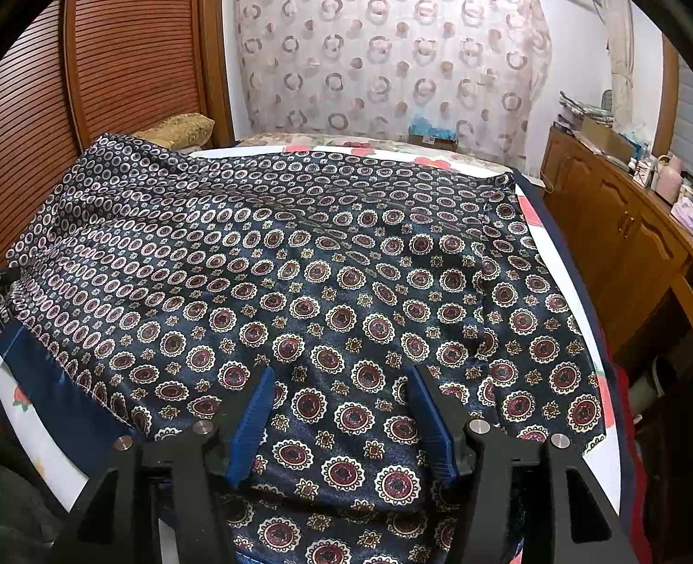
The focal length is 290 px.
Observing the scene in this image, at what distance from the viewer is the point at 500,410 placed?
0.362ft

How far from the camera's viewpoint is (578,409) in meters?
0.087

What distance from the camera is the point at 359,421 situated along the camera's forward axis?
11.0 cm

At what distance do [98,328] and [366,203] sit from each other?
0.738 ft

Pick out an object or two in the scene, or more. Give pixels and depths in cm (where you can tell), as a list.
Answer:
- cluttered wooden cabinet (624,241)
- navy satin garment (343,278): 17.0 cm
- plain blue band (48,381)
- slatted wooden door (123,72)

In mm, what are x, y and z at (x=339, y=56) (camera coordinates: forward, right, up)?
(1618, -41, 1617)

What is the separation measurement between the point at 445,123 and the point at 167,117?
5.740ft

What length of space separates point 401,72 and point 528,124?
0.967m

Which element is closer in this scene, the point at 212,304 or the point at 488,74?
the point at 212,304

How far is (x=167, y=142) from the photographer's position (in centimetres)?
40.9

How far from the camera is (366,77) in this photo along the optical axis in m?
1.701

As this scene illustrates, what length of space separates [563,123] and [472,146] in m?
0.753

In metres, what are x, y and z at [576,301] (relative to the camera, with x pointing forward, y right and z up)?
(0.180, 0.185, -0.012)

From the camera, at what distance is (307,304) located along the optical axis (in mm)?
159

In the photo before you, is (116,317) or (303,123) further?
(303,123)

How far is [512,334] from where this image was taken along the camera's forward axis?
13.6 centimetres

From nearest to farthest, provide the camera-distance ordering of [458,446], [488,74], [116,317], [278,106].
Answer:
[458,446] → [116,317] → [488,74] → [278,106]

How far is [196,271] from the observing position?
18.9 centimetres
